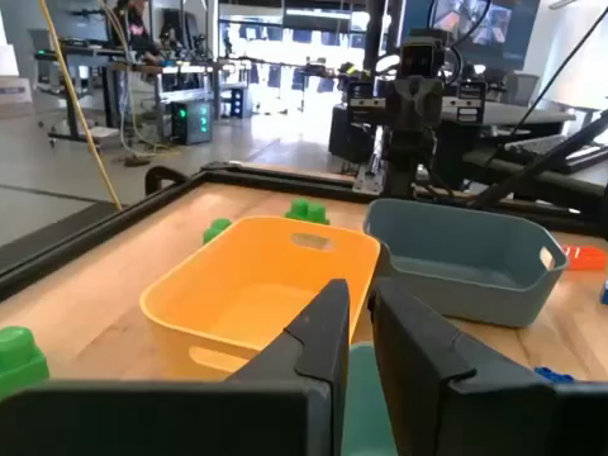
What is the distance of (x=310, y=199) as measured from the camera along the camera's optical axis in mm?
753

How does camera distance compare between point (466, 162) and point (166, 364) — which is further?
point (466, 162)

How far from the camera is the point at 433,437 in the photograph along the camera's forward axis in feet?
0.205

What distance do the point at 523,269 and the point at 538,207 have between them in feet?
1.110

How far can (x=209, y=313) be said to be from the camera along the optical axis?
1.220ft

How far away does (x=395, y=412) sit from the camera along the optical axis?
83 mm

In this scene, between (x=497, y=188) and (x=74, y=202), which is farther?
(x=74, y=202)

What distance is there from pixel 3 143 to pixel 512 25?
4.668 metres

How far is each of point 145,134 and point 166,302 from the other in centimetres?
497.7

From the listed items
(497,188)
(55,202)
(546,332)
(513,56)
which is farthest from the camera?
(55,202)

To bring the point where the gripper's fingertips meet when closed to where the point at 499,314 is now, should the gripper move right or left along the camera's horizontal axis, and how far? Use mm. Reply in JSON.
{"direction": "right", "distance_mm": 180}

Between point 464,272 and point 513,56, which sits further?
point 513,56

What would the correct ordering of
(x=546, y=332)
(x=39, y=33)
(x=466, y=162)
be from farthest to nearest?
(x=39, y=33) → (x=466, y=162) → (x=546, y=332)

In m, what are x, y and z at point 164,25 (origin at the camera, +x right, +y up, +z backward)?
(-1.609, 2.329, -4.797)

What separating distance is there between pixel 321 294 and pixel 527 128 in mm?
1170

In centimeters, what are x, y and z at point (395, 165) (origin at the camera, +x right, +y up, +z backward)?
(16.4, 11.1, -72.5)

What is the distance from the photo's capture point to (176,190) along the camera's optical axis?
0.698 m

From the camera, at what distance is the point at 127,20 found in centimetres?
428.7

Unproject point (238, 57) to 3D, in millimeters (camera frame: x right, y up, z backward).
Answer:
(-787, 2067, -5022)

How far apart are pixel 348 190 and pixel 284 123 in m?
5.057

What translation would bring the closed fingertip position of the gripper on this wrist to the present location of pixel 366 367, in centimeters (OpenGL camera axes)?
(2.5, -6.9, -15.0)

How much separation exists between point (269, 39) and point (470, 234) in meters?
5.058

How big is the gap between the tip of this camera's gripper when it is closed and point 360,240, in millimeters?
300

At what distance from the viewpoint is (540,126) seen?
110.9cm

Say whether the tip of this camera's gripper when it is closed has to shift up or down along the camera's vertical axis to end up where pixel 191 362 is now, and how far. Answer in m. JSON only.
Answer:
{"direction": "down", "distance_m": 0.068}

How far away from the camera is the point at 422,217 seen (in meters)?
0.514

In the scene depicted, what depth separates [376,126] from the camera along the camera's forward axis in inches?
23.14
